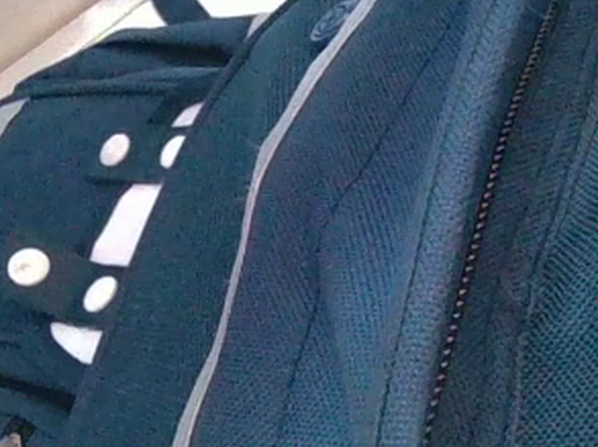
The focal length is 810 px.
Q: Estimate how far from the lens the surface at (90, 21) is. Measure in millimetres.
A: 520 millimetres
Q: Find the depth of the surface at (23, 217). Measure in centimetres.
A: 33.7 centimetres
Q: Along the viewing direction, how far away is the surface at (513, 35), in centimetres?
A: 11.6 centimetres
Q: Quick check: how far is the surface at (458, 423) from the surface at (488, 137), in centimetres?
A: 3.9 centimetres
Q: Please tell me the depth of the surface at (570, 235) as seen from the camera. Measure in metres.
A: 0.115 metres
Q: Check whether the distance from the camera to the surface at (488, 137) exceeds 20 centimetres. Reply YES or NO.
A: NO
